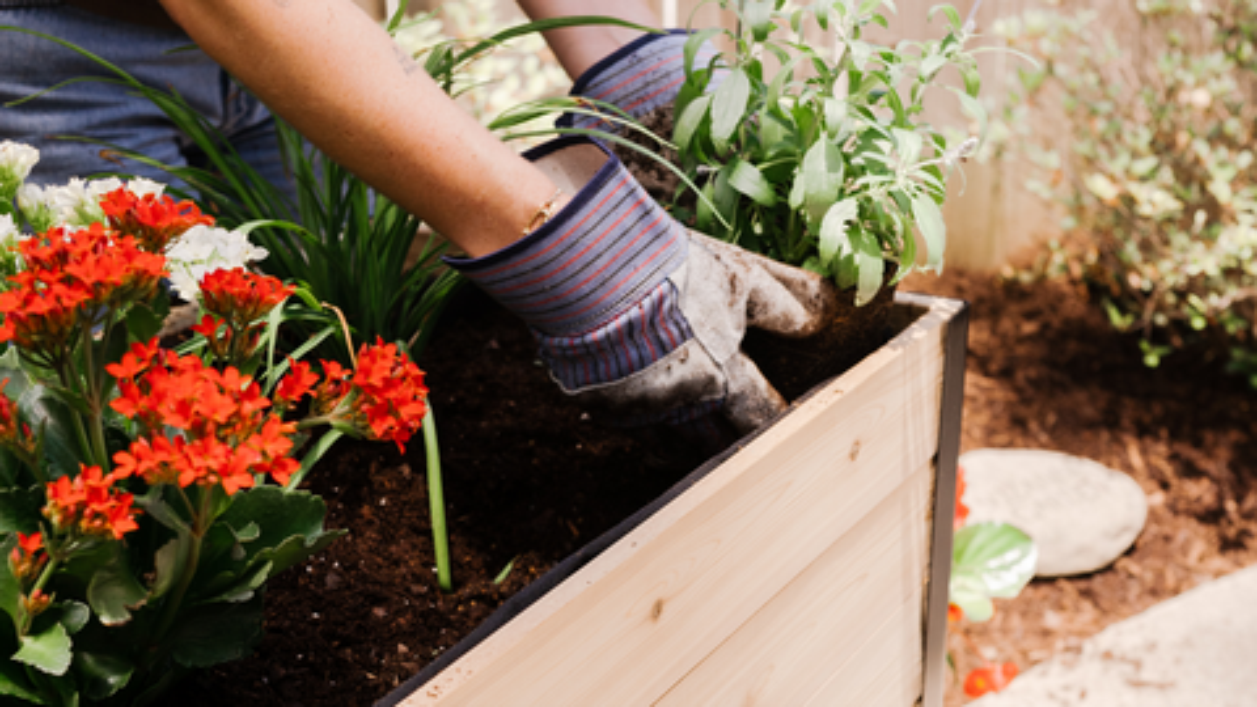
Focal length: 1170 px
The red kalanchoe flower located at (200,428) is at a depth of 50.0 cm.
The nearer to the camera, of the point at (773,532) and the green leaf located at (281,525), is the green leaf located at (281,525).
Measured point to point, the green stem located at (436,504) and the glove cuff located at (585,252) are 18.7 cm apart.
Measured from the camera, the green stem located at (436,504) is 74.5 cm away.
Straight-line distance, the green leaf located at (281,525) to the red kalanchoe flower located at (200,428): 12.5 cm.
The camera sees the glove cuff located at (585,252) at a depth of 71.4 cm.
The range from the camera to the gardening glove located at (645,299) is 73.1 cm.
